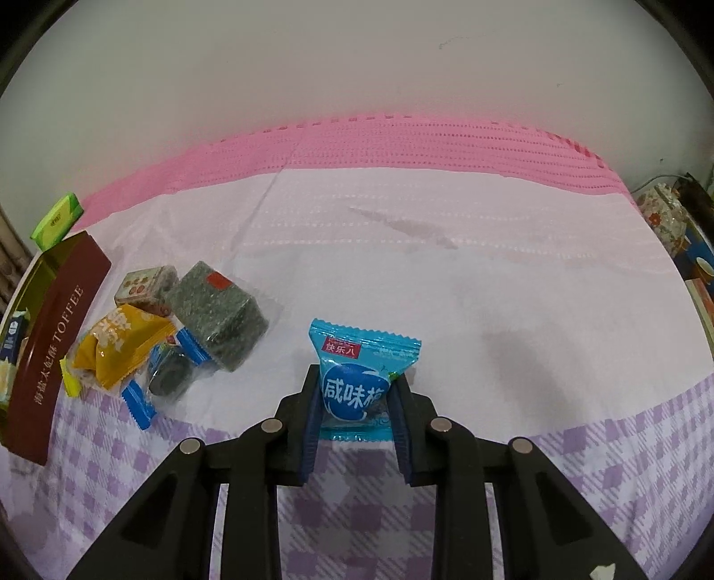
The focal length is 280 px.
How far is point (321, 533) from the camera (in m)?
0.089
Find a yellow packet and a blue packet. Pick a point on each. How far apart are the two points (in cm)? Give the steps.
Yellow packet: pixel (122, 339), depth ≈ 12.1 cm
Blue packet: pixel (360, 363), depth ≈ 10.1 cm
Difference across the image ≈ 14.3 cm
Depth difference = 12.1 - 10.1 = 2.0 cm
Distance = √(difference across the image² + depth difference²) = √(14.3² + 2.0²) = 14.4 cm
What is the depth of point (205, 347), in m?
0.122
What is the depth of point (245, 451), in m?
0.062
